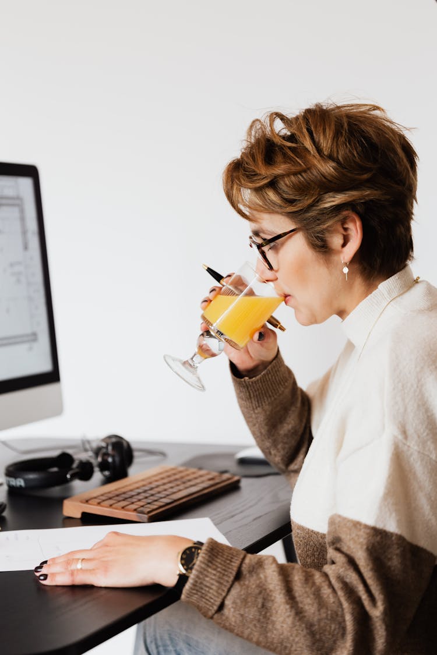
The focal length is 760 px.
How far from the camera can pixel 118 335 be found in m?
2.31

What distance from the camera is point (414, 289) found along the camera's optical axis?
1.16m

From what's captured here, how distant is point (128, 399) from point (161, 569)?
1400 mm

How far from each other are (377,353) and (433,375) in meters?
0.08

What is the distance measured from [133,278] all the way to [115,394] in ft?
1.23

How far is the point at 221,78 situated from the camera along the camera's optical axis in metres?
2.00

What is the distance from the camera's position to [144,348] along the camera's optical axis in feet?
7.43

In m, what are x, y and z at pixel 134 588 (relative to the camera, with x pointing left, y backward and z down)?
(0.11, -0.96, 0.33)

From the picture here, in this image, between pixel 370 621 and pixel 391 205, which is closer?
pixel 370 621

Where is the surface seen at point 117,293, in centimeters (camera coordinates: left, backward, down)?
(30, -228, -10)

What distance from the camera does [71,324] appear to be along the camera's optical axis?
93.6 inches

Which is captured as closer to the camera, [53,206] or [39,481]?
[39,481]

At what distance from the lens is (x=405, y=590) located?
901 mm

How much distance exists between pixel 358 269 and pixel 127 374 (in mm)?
1261

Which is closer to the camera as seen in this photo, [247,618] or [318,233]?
[247,618]

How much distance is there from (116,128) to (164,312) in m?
0.56

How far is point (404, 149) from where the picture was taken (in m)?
1.20

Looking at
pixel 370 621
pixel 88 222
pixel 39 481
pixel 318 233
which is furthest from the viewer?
pixel 88 222

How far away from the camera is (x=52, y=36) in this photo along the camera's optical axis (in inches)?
89.0

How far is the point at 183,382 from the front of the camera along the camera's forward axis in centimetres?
221

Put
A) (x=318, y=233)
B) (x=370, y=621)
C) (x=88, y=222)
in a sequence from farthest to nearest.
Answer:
(x=88, y=222), (x=318, y=233), (x=370, y=621)

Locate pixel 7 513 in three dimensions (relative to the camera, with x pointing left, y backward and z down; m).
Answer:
(0.36, -1.29, 0.32)

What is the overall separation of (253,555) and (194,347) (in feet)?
4.08
